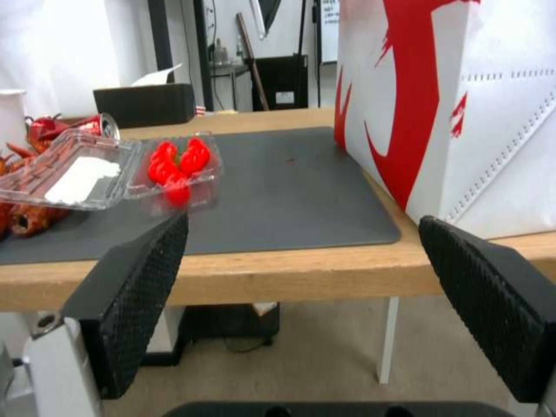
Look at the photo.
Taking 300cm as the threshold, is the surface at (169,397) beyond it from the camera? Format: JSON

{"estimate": false}

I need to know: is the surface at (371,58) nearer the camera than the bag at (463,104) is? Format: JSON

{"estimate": false}

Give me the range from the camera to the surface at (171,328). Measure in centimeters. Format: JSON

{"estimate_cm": 117.3}

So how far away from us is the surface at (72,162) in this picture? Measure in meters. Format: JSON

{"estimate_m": 0.356}

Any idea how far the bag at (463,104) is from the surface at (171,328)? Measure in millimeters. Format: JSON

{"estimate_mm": 1218}

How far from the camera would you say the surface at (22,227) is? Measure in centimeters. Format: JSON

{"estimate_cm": 27.1}

